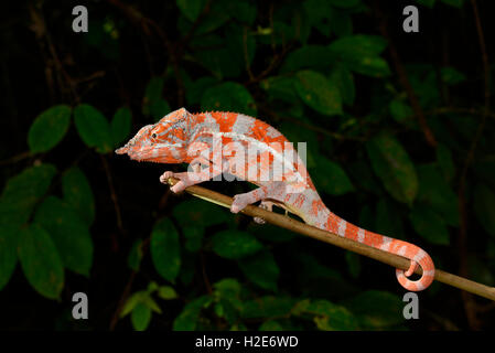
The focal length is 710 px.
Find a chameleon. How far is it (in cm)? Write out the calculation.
Pixel: (261, 170)
Opposite edges: (144, 126), (433, 265)
Size in the image = √((433 − 144)² + (265 − 126)²) = 321 px
Real size ≈ 26.0 cm
Distance from the camera = focal length × real size / size in the image = 710 × 26.0 / 321 = 57.5 cm
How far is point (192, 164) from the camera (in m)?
0.58
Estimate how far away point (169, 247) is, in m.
0.86
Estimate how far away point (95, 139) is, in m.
0.81
